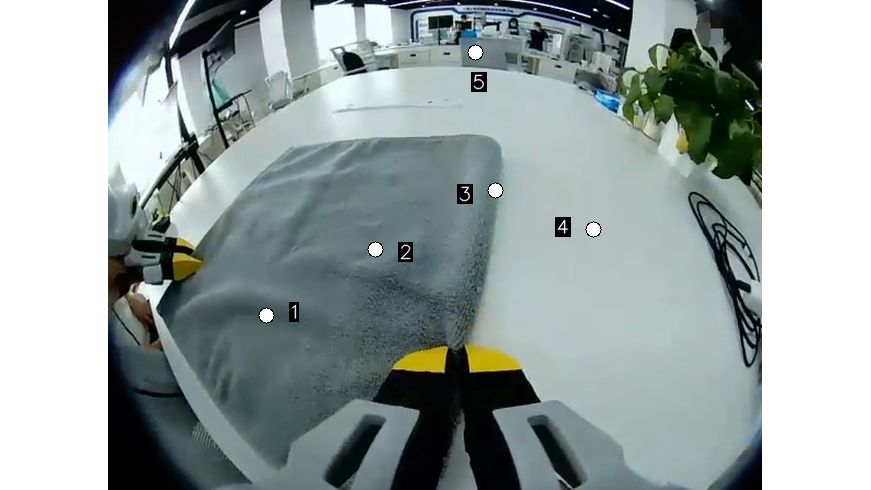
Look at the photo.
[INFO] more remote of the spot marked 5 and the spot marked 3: the spot marked 5
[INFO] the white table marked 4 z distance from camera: 0.18 m
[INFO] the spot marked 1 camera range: 0.13 m
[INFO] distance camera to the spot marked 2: 0.16 m
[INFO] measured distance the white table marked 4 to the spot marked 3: 0.10 m
